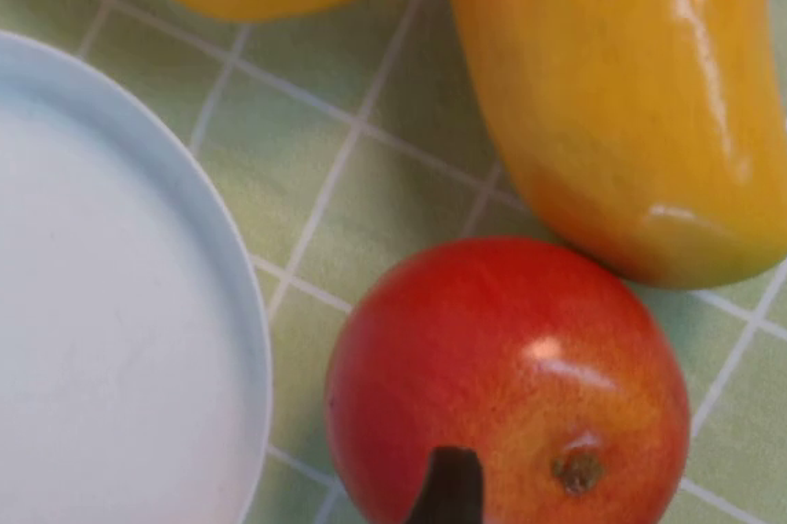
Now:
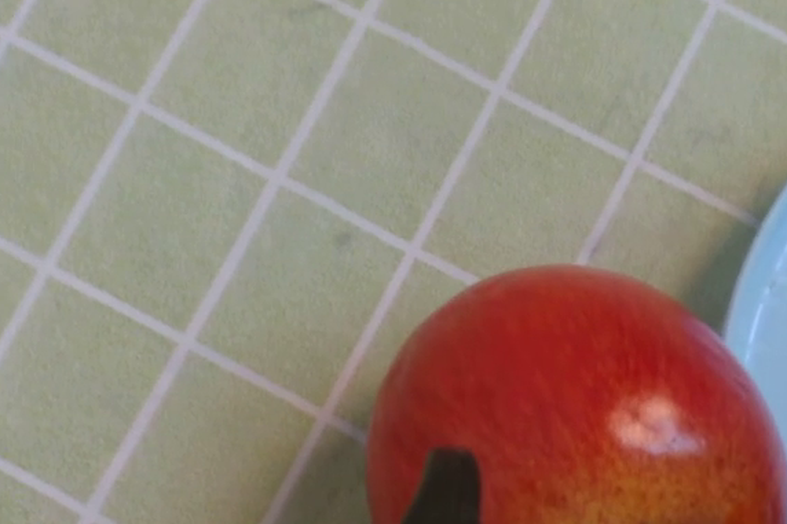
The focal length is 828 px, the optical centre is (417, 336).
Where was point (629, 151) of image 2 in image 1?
out of view
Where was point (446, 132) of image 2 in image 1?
out of view
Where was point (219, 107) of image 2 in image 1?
out of view
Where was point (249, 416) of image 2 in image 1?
out of view
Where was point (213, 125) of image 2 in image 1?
out of view
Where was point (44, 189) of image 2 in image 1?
out of view
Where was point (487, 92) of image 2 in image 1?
out of view
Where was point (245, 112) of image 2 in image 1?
out of view
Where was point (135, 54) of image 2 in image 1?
out of view
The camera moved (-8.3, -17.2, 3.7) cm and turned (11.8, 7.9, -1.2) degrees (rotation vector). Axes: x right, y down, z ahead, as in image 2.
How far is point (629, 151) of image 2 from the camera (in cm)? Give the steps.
Match in image 1: out of view, so can't triangulate
Estimated depth: about 21.7 cm
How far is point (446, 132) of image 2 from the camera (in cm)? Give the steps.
Match in image 1: out of view, so can't triangulate
Estimated depth: about 21.8 cm
